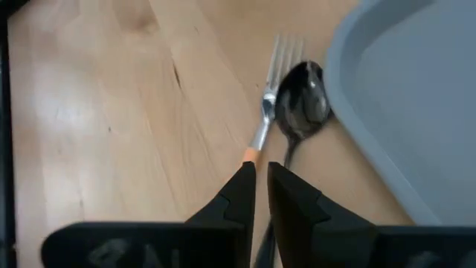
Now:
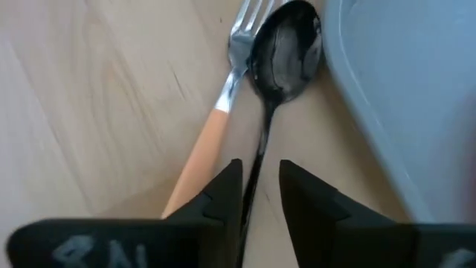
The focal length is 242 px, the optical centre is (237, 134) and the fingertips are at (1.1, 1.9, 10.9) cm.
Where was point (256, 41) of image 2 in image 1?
[278, 93]
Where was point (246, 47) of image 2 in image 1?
[272, 99]
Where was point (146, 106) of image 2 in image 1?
[208, 147]
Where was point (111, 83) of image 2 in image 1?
[190, 135]
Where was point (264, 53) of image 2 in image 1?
[284, 102]
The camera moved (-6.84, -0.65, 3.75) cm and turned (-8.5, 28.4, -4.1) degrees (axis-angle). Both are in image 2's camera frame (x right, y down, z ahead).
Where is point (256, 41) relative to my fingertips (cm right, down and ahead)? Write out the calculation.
Same point in image 1: (278, 93)
Lens distortion: small
With the camera's turn undone = (278, 93) rotated by (8.5, -28.4, 4.1) degrees = (158, 50)
Parallax in x = 158 − 256 = -98 px
Pixels from centre = 158 − 237 = -79 px
Depth = (focal length × move right − pixels from centre × move ahead) ÷ parallax = (242 × (-6.84) − (-79) × 3.75) ÷ (-98) = (-1655.28 − (-296.25)) ÷ (-98) = -1359.03 ÷ (-98) = 13.9 cm
Right of the camera = (x − centre x) × depth ÷ focal length = (256 − 237) × 13.9 ÷ 242 = 1.1 cm
Down from the camera = (y − centre y) × depth ÷ focal length = (41 − 134) × 13.9 ÷ 242 = -5.3 cm
Offset = (right, down, depth) − fingertips = (1.1, -5.3, 13.9) − (1.1, 1.9, 10.9) = (0.0, -7.2, 3.0) cm
Between the fingers? no
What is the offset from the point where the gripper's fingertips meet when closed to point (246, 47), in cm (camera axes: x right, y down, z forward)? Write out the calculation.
Same point in image 1: (272, 99)
Lens distortion: small
With the camera's turn undone = (272, 99) rotated by (8.5, -28.4, 4.1) degrees = (151, 56)
Parallax in x = 151 − 246 = -95 px
Pixels from centre = 151 − 237 = -86 px
Depth = (focal length × move right − pixels from centre × move ahead) ÷ parallax = (242 × (-6.84) − (-86) × 3.75) ÷ (-95) = (-1655.28 − (-322.5)) ÷ (-95) = -1332.78 ÷ (-95) = 14.0 cm
Right of the camera = (x − centre x) × depth ÷ focal length = (246 − 237) × 14.0 ÷ 242 = 0.5 cm
Down from the camera = (y − centre y) × depth ÷ focal length = (47 − 134) × 14.0 ÷ 242 = -5.0 cm
Offset = (right, down, depth) − fingertips = (0.5, -5.0, 14.0) − (1.1, 1.9, 10.9) = (-0.6, -6.9, 3.1) cm
Between the fingers? no
